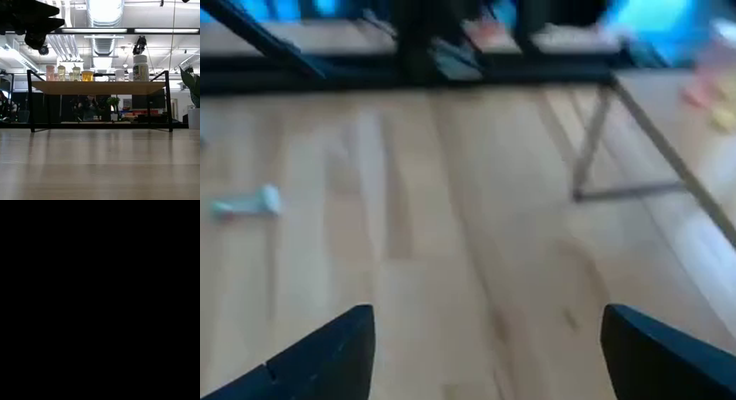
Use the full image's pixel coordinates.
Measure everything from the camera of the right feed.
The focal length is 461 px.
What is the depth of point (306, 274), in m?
0.420
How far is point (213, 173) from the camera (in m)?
0.488
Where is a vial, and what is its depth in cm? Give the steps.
Position in the image: (248, 205)
Endpoints: (212, 204), (280, 198)
Apparent span = √((280 − 212)² + (204 − 198)²) = 68 px
Actual span ≈ 6.9 cm
Distance = focal length × actual span / apparent span = 461 × 6.9 / 68 = 46.8 cm
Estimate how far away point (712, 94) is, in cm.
38.6
